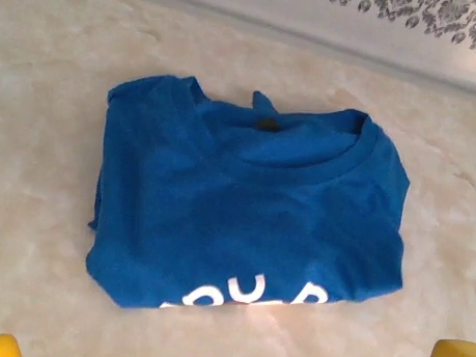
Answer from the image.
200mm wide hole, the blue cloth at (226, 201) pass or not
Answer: No
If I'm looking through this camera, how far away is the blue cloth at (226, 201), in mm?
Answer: 313
